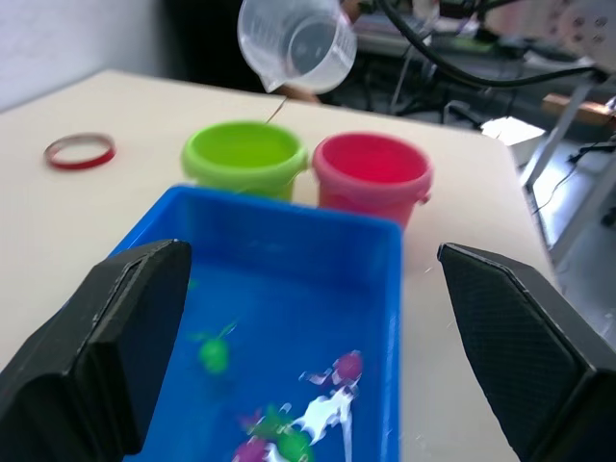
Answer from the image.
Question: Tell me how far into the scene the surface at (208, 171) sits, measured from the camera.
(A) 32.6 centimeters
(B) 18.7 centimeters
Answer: A

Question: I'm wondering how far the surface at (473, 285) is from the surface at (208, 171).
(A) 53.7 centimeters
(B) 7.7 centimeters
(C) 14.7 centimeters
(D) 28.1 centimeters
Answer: D

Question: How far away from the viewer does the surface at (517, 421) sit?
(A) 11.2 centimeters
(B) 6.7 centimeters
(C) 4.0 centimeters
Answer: B

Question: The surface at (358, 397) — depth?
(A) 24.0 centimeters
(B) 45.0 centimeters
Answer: A

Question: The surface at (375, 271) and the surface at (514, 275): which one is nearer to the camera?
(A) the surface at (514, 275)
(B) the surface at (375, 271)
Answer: A

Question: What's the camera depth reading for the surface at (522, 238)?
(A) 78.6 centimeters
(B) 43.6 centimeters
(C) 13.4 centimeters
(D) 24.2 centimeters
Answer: B

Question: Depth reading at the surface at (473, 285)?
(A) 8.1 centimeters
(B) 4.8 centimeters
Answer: A

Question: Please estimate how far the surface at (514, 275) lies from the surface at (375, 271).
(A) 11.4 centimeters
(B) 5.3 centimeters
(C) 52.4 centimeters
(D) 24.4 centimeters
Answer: D

